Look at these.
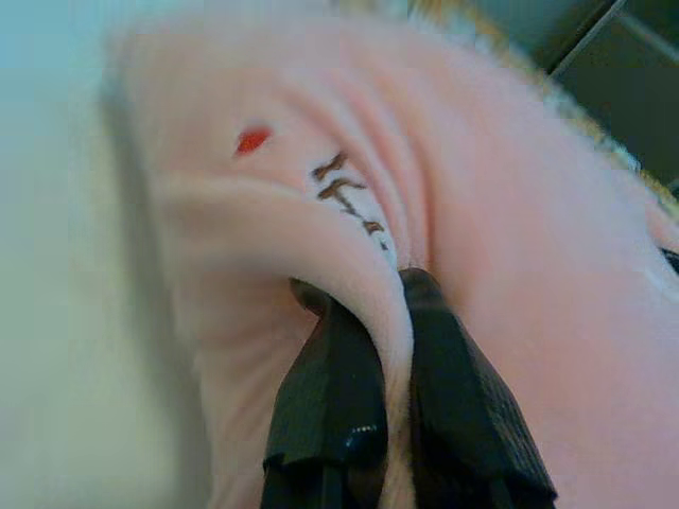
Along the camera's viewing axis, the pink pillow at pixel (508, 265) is 4 inches out.
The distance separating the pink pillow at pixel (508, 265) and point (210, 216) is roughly 3 inches.
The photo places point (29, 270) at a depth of 8 inches.
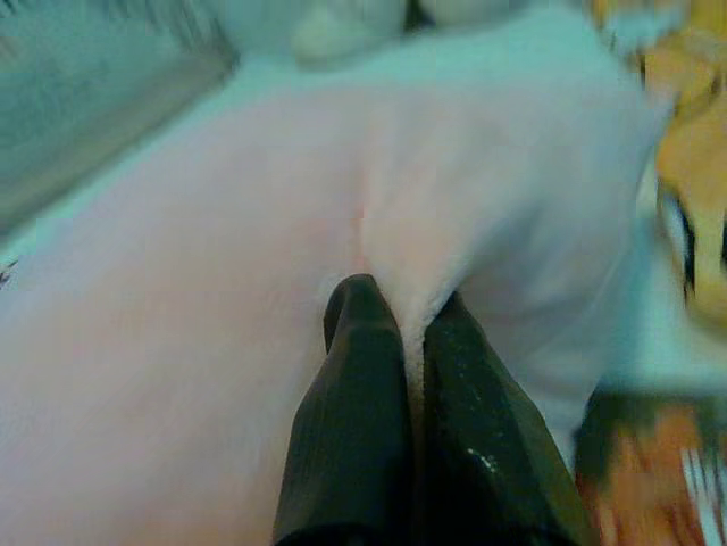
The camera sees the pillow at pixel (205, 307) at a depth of 4 inches.
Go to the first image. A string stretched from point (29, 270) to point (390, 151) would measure 8 inches.
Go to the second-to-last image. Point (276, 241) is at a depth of 3 inches.
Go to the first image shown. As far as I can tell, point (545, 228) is 5 inches from the camera.
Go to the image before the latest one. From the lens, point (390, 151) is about 4 inches away.
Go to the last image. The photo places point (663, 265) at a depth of 11 inches.
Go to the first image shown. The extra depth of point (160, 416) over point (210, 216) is 4 inches.
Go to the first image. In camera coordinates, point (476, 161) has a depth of 5 inches.
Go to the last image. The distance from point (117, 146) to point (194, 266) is 34 inches.
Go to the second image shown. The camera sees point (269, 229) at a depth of 5 inches.
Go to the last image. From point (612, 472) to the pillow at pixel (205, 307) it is 7 inches.
